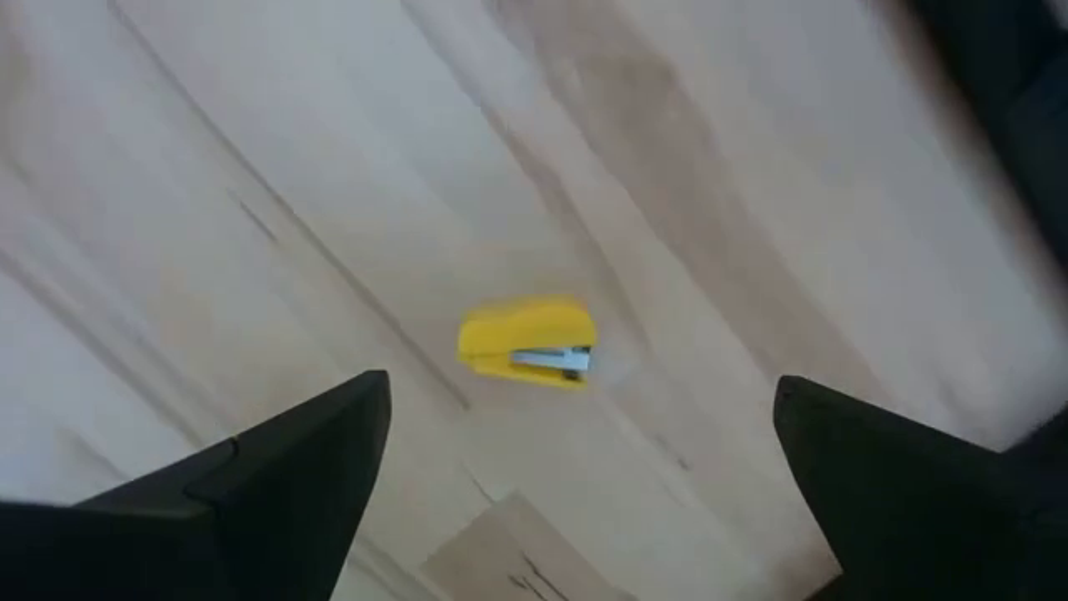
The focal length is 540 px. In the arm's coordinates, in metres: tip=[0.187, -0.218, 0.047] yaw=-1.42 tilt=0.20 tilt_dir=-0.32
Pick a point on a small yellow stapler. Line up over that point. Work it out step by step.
Small yellow stapler: pixel (526, 341)
Spot straight below the gripper: (557, 342)
Error right in the picture ≈ -0.009 m
Error up in the picture ≈ 0.001 m
Picture right, in the arm's axes = (cos(yaw), sin(yaw)) = (cos(-1.42), sin(-1.42)) = (0.150, -0.989)
Picture up, in the arm's axes = (-sin(yaw), cos(yaw)) = (0.989, 0.150)
Move = error right * picture right + error up * picture up = -0.009 * (0.150, -0.989) + 0.001 * (0.989, 0.150) = (0.000, 0.009) m
New position = tip + move = (0.187, -0.218) + (0.000, 0.009) = (0.187, -0.209) m
Distance to move = sqrt(0.000^2 + 0.009^2) = 0.009 m
Already lined up (within 0.02 m)? 0.009 < 0.02, so yes
